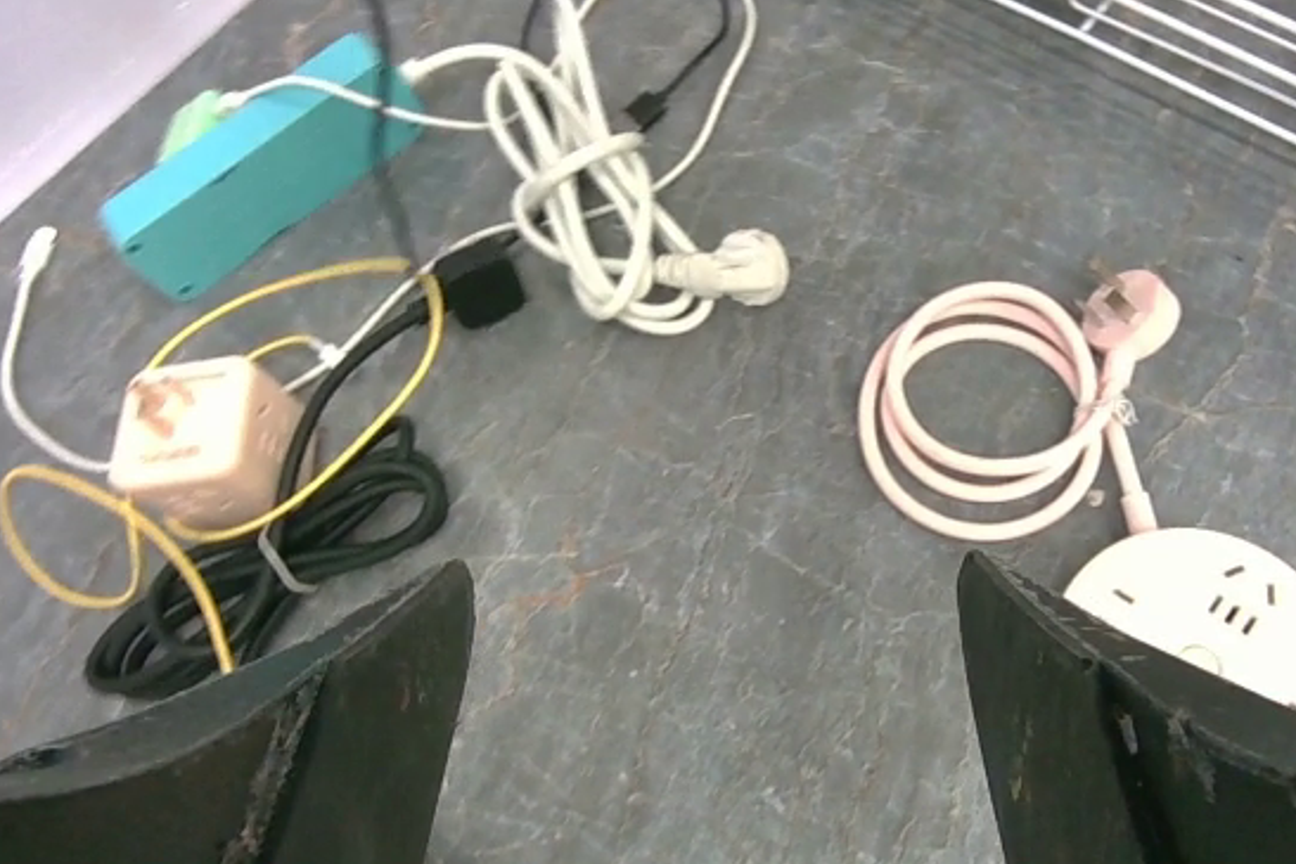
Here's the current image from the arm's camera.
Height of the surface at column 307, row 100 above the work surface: 5.0 centimeters
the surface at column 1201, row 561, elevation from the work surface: 2.9 centimeters
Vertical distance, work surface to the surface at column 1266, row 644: 2.9 centimeters
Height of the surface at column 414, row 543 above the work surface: 1.6 centimeters
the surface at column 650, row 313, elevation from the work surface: 1.6 centimeters
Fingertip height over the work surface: 22.6 centimeters
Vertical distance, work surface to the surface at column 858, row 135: 0.0 centimeters
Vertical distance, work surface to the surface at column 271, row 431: 3.8 centimeters
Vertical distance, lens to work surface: 37.0 centimeters
